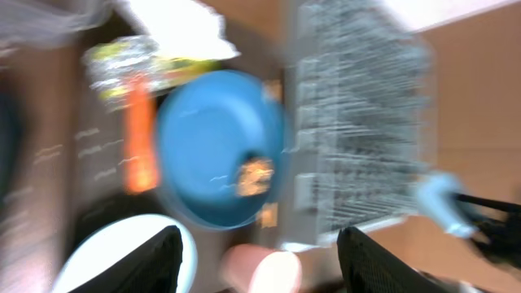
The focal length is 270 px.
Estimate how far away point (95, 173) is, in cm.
27.8
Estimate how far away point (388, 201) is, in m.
0.710
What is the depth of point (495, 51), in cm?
76.4
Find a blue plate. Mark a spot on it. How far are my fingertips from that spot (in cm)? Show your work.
Where the fingertips would meet: pixel (259, 240), depth: about 9.5 cm
Blue plate: pixel (221, 125), depth: about 38.5 cm
Ahead = object depth - fingertip depth = 38.5 - 9.5 = 29.0 cm
Right of the fingertips: about -5.8 cm
Down from the fingertips: about -6.4 cm
Distance = sqrt(ahead^2 + right^2 + down^2) = sqrt(29.0^2 + (-5.8)^2 + (-6.4)^2) = 30.3 cm
